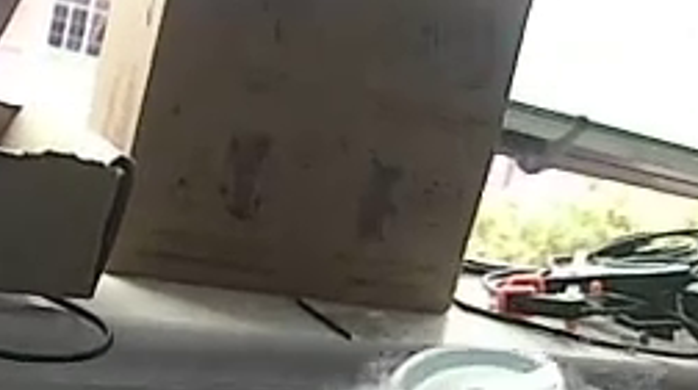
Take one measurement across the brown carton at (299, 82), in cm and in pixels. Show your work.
Physical span ≈ 19.7 cm
Edge pixels: (104, 42), (500, 123)
Span in pixels = sqrt((500 - 104)^2 + (123 - 42)^2) = 404 px
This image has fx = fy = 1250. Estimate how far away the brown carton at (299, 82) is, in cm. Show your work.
Distance = focal length * physical span / span in pixels = 1250 * 19.7 / 404 = 61.0 cm
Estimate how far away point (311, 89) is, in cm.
57.8
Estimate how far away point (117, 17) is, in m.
0.591
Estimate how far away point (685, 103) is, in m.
1.494
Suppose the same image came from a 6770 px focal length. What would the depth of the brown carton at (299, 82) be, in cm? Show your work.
Distance = focal length * physical span / span in pixels = 6770 * 19.7 / 404 = 330.1 cm
